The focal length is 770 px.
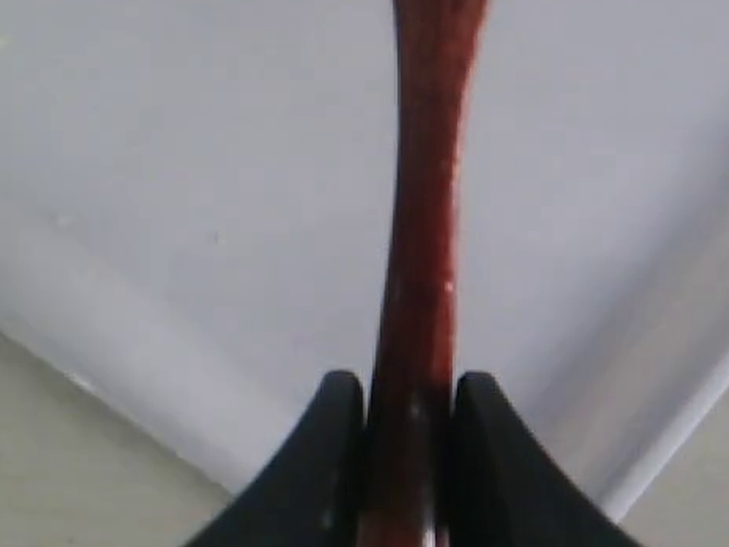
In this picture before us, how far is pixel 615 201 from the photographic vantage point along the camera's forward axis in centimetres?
15.2

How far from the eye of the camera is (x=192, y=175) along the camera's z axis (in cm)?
15.4

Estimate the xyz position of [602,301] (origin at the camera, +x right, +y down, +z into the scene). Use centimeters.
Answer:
(4.9, 0.6, 15.6)

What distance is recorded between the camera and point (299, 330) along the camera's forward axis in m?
0.16

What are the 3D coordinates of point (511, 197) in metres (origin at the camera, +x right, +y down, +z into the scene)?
(0.029, -0.015, 0.153)

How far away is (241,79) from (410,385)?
7.6 centimetres

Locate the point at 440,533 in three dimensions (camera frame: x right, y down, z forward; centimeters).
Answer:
(1.1, 3.6, 11.1)

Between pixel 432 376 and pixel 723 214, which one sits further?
pixel 723 214

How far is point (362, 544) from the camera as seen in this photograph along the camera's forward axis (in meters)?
0.11

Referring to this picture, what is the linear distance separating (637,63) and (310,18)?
64 millimetres

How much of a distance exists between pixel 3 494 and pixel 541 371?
0.376ft

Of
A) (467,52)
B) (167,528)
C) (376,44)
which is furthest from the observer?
(167,528)

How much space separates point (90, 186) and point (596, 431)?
4.42 inches

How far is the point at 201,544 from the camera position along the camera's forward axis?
0.247ft

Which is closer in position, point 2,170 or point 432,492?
point 432,492

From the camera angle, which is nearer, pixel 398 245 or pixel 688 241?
pixel 398 245

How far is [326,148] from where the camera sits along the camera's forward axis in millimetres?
152

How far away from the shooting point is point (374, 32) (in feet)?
0.48

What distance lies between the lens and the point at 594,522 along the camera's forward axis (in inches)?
3.10

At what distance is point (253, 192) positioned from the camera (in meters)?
0.15

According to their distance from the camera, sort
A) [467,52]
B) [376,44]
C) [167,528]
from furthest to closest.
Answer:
[167,528]
[376,44]
[467,52]

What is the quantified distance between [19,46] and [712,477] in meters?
0.16

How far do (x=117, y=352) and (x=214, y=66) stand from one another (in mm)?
59
